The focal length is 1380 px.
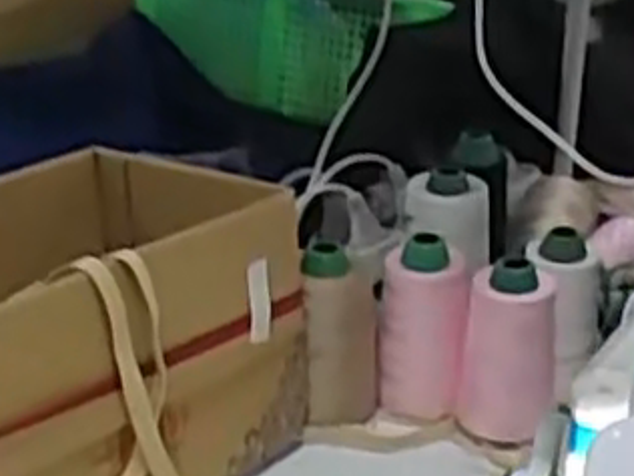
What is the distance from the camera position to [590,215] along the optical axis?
1.006 meters

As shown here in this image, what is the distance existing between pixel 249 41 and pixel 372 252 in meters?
0.336

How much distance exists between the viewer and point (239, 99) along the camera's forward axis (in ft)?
4.159

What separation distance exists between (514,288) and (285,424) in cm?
15.1

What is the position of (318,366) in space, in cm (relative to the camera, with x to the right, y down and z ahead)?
(0.1, 7.3, 78.5)

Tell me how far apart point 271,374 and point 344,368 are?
58 millimetres

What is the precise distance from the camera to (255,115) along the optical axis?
126.7 centimetres

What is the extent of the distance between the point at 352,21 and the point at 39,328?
62.9 cm

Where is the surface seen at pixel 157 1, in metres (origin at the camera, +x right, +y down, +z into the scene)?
(-0.144, -0.213, 1.261)

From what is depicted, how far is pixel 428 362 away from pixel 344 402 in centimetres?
5.6

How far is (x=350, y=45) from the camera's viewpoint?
1209 mm

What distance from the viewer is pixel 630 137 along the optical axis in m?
1.112

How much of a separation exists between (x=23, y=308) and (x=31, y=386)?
1.53 inches

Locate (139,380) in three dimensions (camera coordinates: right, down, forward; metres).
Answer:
(-0.086, 0.069, 0.664)

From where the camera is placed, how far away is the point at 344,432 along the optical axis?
2.614 ft

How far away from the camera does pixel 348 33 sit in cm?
120.2

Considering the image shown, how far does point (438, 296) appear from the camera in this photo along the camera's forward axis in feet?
2.631

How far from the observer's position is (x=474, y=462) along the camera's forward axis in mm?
779
